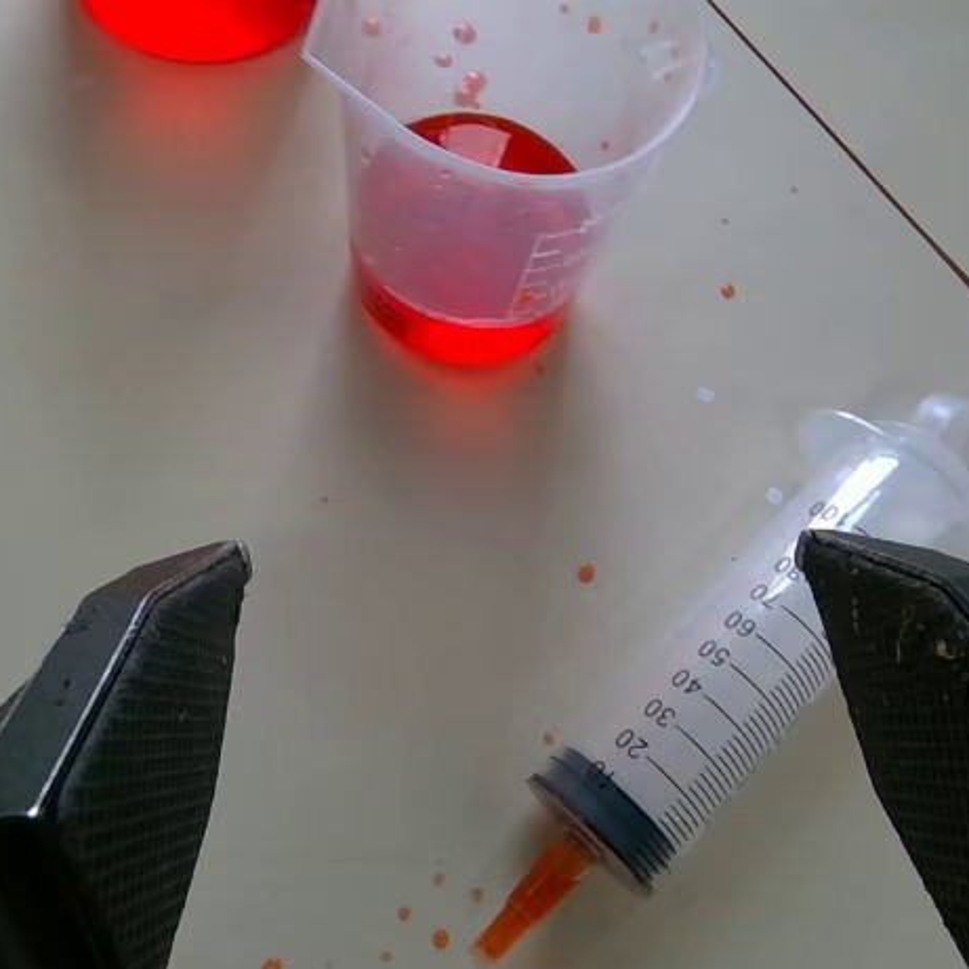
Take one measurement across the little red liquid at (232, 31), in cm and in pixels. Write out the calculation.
Real size ≈ 5.9 cm
Edge pixels: (108, 31), (301, 31)
Size in the image = 301 - 108 = 193 px
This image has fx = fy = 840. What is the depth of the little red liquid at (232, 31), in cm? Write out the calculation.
Distance from the camera = focal length * real size / size in the image = 840 * 5.9 / 193 = 25.7 cm
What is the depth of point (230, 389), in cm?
23.1
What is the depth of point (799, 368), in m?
0.254
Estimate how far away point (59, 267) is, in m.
0.235
